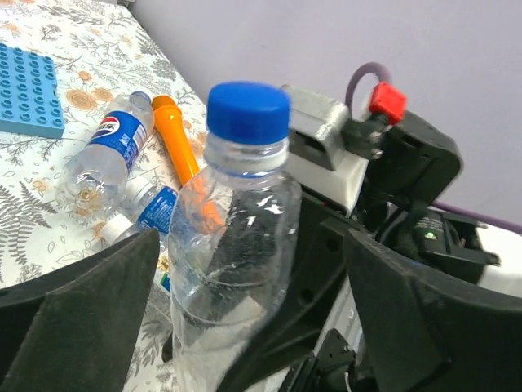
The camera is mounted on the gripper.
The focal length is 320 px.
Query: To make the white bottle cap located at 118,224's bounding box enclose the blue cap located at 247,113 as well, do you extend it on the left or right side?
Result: Right.
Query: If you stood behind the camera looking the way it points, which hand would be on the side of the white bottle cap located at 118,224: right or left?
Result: Left.
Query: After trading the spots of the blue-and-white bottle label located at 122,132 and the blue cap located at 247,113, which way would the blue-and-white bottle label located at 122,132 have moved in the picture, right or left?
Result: Right.
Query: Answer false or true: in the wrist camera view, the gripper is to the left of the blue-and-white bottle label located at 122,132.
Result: False.
